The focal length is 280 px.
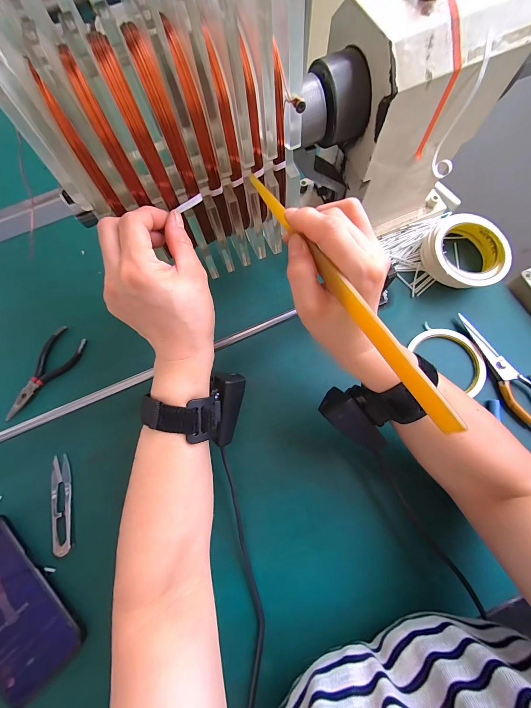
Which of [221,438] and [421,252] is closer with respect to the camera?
[221,438]

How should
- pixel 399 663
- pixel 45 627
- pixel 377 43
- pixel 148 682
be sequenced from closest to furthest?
1. pixel 148 682
2. pixel 377 43
3. pixel 399 663
4. pixel 45 627

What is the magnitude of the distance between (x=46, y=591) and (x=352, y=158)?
55.0 centimetres

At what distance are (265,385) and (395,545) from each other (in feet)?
0.721

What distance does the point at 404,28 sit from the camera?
0.198m

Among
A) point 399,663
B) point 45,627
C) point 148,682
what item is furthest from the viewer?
point 45,627

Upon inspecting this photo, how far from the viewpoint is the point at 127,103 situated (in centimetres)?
16.8

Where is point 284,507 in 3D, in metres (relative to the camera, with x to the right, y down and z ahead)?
(0.021, 0.175, 0.318)

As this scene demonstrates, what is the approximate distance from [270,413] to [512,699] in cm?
26.4

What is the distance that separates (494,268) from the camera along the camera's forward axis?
0.342 metres

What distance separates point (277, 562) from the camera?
299 millimetres

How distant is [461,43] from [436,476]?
35.1 centimetres

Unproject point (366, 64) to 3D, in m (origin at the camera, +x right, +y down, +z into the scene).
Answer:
(0.080, -0.228, 0.221)

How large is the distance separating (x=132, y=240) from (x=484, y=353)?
1.291ft

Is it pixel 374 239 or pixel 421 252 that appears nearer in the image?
pixel 374 239

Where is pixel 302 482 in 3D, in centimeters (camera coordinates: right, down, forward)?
(4.3, 14.9, 32.5)

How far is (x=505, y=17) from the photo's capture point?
0.675ft

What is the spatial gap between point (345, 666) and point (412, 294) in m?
0.386

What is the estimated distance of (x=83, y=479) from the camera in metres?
0.339

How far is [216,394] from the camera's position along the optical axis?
0.266 metres

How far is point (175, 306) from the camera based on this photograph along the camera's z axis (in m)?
0.198

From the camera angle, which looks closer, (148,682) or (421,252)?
(148,682)

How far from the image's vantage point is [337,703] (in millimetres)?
203
